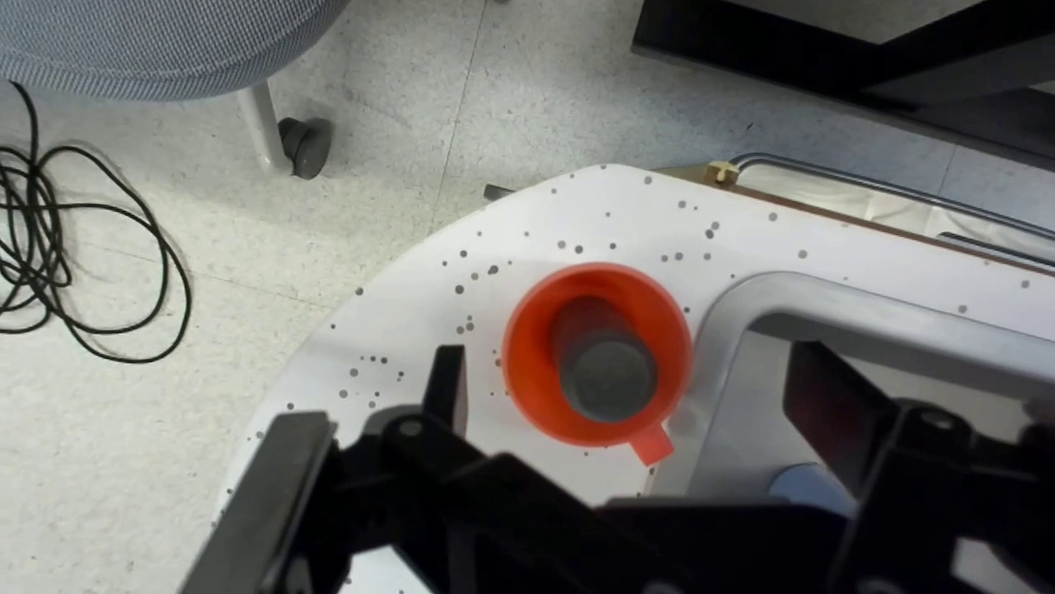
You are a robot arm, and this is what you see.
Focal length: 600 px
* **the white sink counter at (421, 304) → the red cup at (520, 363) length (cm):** 5.7
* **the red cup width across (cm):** 5.6
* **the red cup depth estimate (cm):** 18.0
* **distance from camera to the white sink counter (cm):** 22.1
